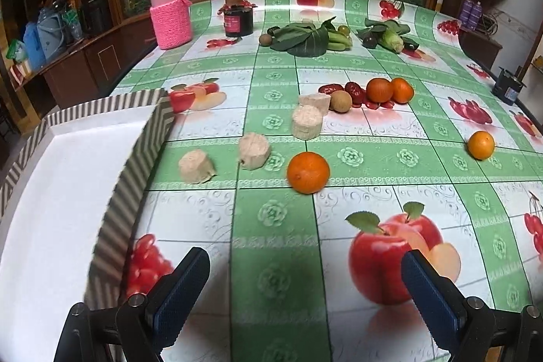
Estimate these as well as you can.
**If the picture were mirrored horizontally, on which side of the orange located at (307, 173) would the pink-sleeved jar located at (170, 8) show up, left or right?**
right

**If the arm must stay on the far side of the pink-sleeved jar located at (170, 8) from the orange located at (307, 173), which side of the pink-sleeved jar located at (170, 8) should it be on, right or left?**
left

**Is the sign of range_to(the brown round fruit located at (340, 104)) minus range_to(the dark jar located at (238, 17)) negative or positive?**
negative

